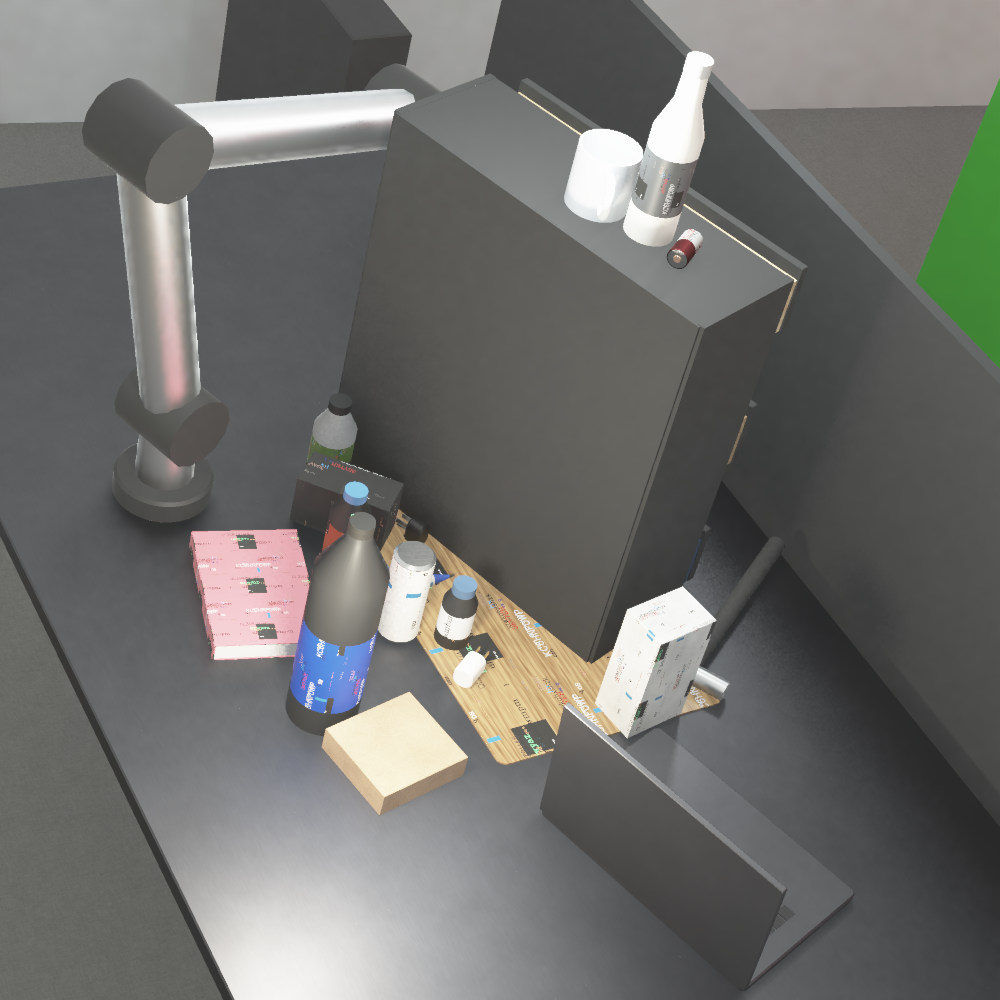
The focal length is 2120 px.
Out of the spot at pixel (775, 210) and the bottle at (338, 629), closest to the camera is the bottle at (338, 629).
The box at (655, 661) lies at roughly 2.52 m from the camera.
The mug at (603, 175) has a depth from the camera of 2.41 m.
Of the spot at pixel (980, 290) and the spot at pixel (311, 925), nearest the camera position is the spot at pixel (311, 925).
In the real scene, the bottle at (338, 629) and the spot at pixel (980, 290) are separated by 2.87 m, point to point.
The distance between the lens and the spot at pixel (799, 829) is 2.56 m.
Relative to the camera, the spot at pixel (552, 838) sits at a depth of 2.47 m.
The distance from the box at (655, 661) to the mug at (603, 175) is 0.58 m.
